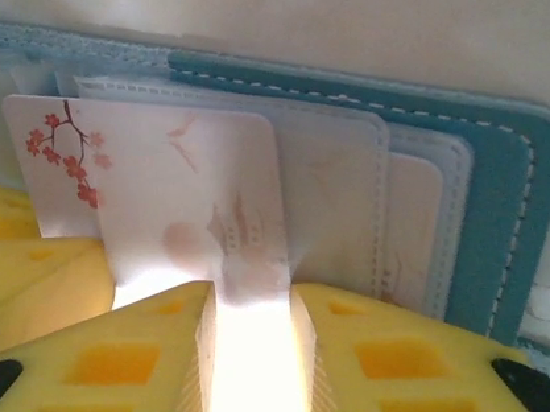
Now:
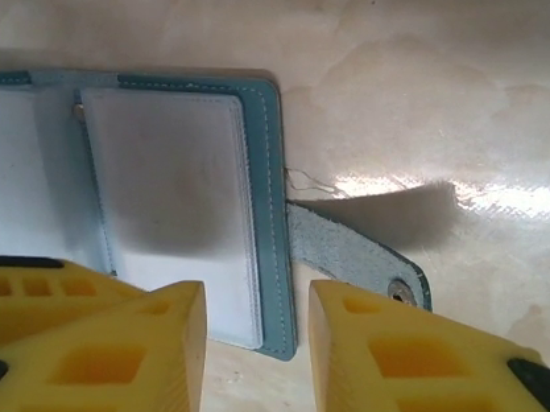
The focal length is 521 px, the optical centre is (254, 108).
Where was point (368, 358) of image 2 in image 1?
on the gripper
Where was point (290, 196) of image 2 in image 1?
[522, 325]
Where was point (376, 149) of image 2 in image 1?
out of view
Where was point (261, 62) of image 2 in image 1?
[539, 68]
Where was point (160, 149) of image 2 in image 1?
[254, 215]
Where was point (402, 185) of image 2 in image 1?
out of view
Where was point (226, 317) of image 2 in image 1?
out of view
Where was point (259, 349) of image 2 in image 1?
out of view
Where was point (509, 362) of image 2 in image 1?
on the gripper
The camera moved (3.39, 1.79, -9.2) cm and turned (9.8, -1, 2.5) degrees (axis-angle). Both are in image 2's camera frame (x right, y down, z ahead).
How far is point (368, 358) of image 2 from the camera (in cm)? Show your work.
Same point in image 1: it moves with the camera, so can't triangulate
Depth by eye ≈ 6.4 cm
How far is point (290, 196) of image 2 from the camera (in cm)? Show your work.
Same point in image 1: (522, 325)
Lens distortion: small
With the camera's turn undone = (522, 325) rotated by (-9.8, 1, -2.5) degrees = (571, 428)
Disparity in x = 571 − 290 = 281 px
Pixels from centre = 571 − 254 = 317 px
Depth = (focal length × move right − pixels from centre × move ahead) ÷ disparity = (521 × 3.39 − 317 × (-9.2)) ÷ 281 = (1766.19 − (-2916.4)) ÷ 281 = 4682.59 ÷ 281 = 16.7 cm
